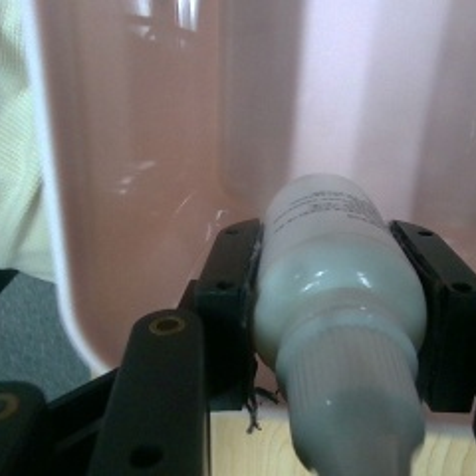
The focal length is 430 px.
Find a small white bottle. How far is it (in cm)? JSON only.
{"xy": [338, 332], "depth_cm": 6.6}
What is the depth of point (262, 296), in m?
0.078
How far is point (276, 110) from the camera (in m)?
0.193
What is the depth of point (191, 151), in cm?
19.4
